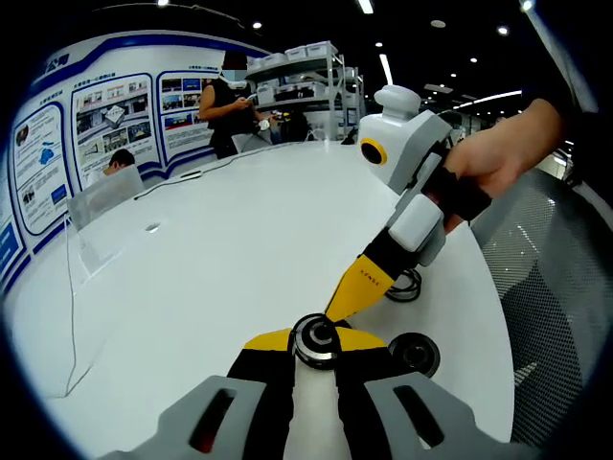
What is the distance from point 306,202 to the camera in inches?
15.45

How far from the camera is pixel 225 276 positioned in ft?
0.711

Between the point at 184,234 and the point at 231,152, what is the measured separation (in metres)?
1.269

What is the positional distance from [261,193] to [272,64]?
235.8 cm

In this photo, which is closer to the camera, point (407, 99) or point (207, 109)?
point (407, 99)

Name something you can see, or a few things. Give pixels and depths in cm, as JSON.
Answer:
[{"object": "metal wheel", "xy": [316, 338], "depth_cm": 12.9}]

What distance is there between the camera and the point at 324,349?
122 millimetres

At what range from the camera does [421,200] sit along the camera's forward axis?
0.102 meters

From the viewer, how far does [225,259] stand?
0.246m

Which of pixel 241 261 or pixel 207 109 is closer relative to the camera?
pixel 241 261

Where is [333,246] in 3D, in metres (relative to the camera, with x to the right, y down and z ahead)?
(0.028, 0.014, 0.259)

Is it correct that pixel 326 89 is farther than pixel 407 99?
Yes

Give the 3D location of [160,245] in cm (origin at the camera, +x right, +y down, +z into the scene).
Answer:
(-26.0, 1.7, 27.9)

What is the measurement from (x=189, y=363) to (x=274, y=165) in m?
0.745

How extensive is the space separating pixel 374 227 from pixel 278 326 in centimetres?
20.5

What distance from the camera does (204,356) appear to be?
12.9cm

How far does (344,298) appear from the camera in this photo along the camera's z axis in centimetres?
12.3

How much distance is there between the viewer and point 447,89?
3463 mm
